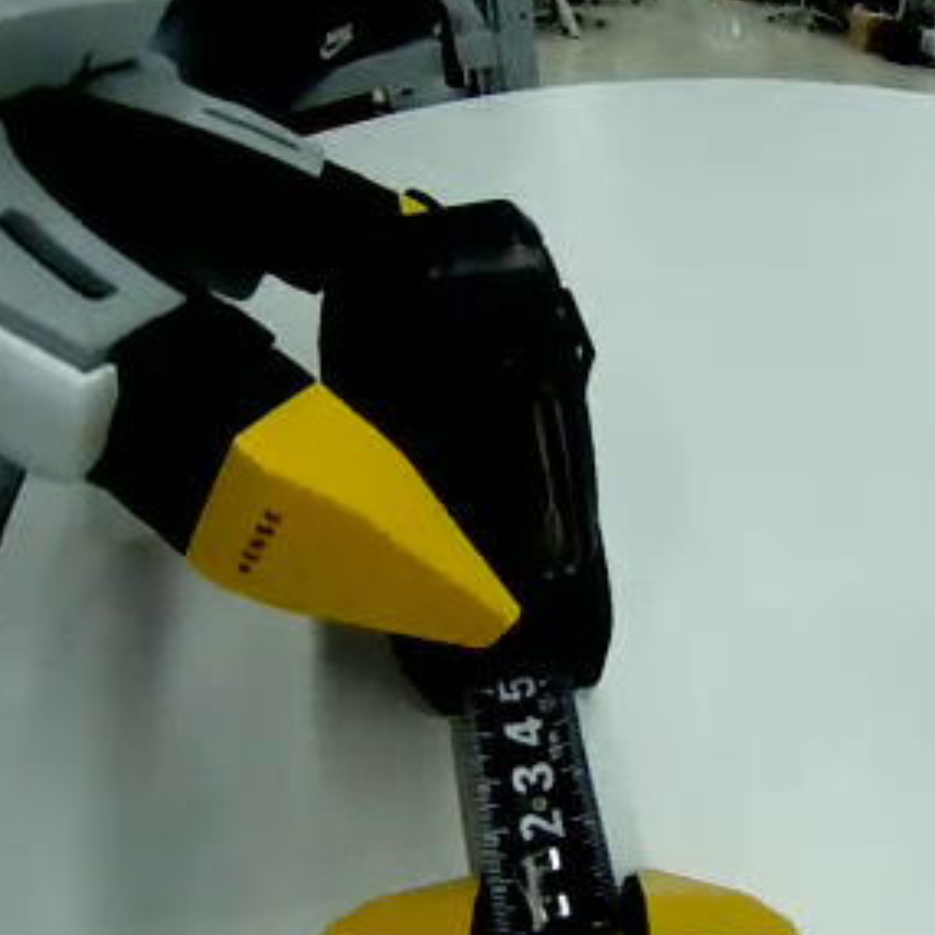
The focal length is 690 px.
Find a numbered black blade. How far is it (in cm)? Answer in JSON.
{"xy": [547, 874], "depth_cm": 10.9}
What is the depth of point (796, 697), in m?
0.146
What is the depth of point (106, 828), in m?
0.133
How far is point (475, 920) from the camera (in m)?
0.090
